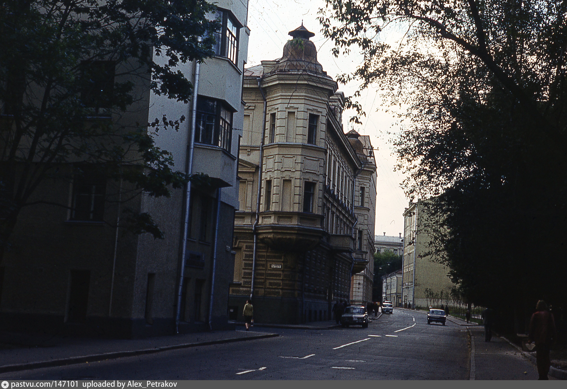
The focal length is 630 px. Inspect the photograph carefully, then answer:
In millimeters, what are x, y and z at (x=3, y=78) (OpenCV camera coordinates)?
(-6342, -2626, 14312)

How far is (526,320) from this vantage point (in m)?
28.5

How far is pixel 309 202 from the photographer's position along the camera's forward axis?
3962cm

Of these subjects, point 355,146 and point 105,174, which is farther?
point 355,146

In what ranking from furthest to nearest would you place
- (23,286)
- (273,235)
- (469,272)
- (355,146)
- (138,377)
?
1. (355,146)
2. (273,235)
3. (469,272)
4. (23,286)
5. (138,377)

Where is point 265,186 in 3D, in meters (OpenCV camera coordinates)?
(-1.11, -0.50, 39.50)

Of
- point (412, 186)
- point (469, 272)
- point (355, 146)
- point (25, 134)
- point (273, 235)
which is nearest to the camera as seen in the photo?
point (25, 134)

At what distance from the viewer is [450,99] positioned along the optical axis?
2052 centimetres

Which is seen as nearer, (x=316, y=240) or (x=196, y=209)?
(x=196, y=209)

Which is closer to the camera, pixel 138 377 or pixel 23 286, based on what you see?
pixel 138 377

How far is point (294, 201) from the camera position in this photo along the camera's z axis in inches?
1515

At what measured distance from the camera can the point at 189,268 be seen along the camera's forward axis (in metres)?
24.0

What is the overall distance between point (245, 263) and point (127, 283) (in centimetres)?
1929

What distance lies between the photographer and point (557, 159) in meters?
18.3

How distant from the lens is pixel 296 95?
39.1 metres

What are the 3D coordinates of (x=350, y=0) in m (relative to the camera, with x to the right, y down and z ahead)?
(1.53, -4.44, 14.48)

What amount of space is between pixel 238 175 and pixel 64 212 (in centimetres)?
1802

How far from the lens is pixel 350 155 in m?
57.3

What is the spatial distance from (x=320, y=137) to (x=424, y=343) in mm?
17047

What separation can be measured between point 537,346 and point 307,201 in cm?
2694

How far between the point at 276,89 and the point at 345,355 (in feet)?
80.0

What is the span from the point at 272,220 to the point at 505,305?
16.0m

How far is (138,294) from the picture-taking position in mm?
19875
